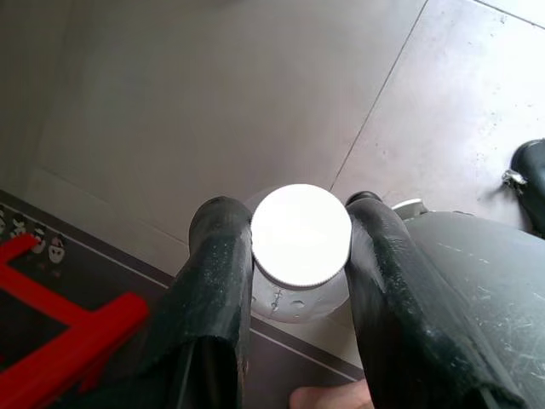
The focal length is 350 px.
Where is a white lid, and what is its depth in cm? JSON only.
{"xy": [300, 233], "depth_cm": 9.0}
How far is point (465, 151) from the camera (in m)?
0.57
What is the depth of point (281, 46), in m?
0.60
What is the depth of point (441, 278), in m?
0.06
